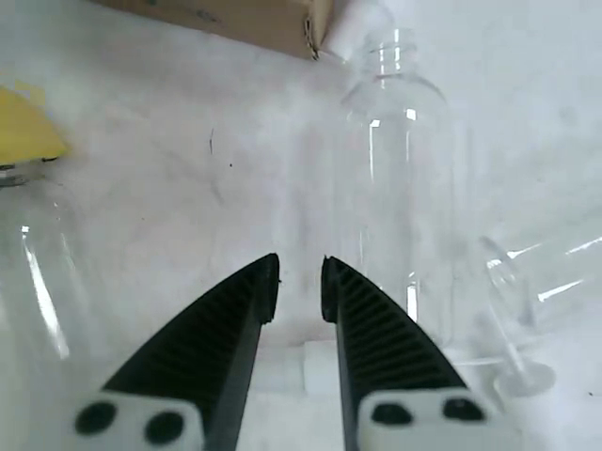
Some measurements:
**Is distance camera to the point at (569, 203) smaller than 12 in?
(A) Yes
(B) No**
(A)

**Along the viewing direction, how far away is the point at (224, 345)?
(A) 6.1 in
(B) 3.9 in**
(B)

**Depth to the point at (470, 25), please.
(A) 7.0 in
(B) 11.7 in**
(A)

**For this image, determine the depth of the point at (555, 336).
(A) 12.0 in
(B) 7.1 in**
(B)

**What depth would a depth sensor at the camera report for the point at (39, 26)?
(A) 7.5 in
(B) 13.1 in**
(A)

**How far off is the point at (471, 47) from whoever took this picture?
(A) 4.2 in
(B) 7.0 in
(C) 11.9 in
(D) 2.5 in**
(B)

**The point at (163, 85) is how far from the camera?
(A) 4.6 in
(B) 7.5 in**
(B)

